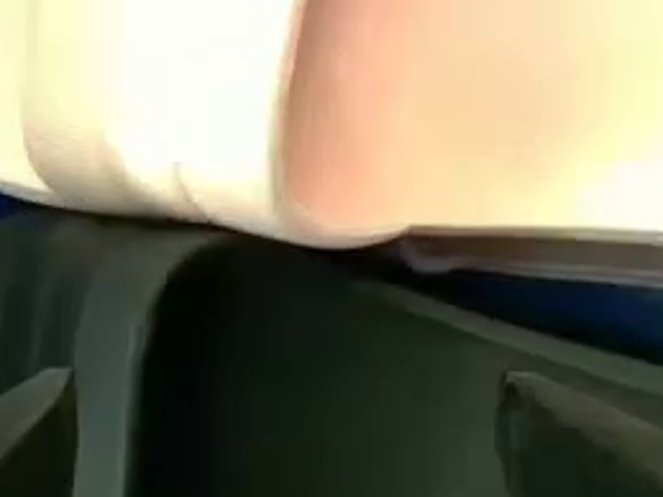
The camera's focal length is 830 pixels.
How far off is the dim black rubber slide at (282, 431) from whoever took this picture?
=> 21.1 cm.
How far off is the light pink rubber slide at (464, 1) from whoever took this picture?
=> 14.5 cm.
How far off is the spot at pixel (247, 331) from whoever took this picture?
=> 20.4 cm.
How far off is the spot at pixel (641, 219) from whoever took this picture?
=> 15.4 cm.
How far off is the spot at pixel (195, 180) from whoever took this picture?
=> 15.2 cm.
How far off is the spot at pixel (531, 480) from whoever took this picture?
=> 10.0 cm.
